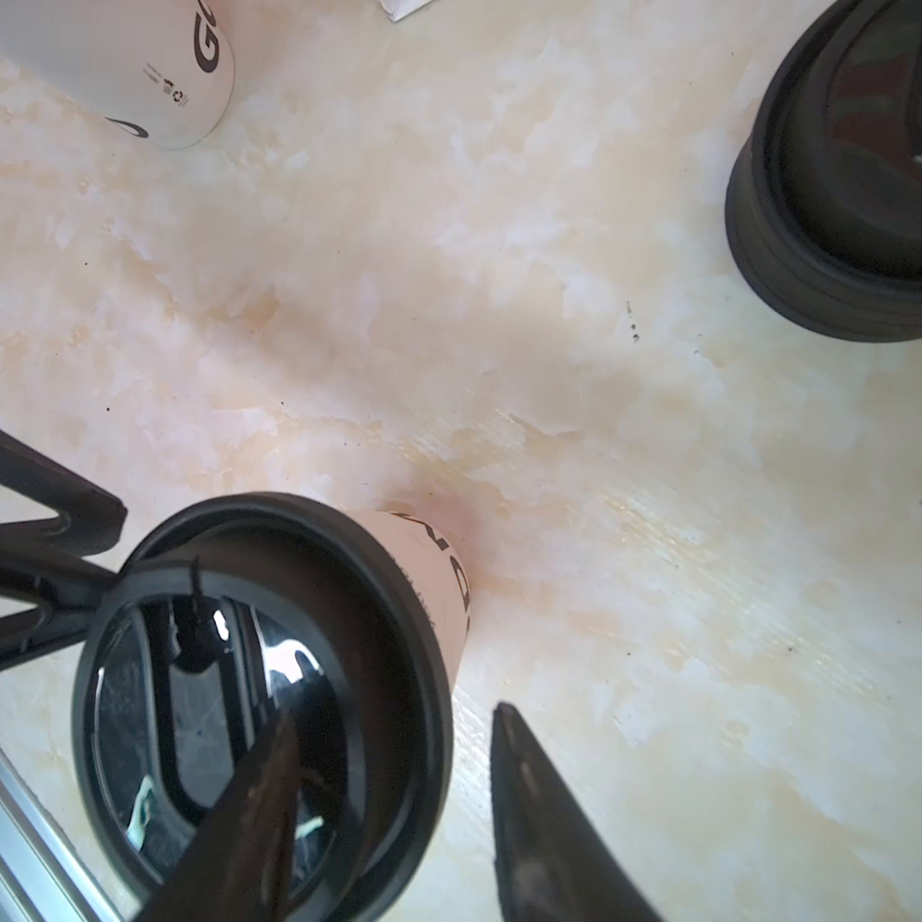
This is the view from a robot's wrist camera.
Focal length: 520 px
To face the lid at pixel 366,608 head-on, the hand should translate 0.00 metres left and 0.02 metres up.
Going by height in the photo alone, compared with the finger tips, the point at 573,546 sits higher.
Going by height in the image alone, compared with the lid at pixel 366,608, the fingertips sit lower.
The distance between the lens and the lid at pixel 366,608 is 0.10 metres.
